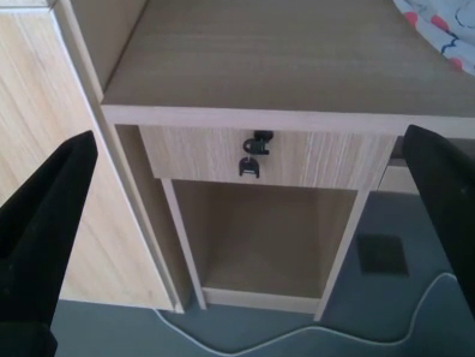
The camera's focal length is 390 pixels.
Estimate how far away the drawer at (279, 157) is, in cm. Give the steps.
Real size ~ 27.0 cm
Opposite edges: (148, 152), (386, 162)
Size in the image = sqrt((386 - 148)**2 + (162 - 152)**2) = 238 px
Depth = focal length * real size / size in the image = 390 * 27.0 / 238 = 44.2 cm
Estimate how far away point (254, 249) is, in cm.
88.0
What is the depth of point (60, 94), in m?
0.393
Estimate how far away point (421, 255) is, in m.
0.965
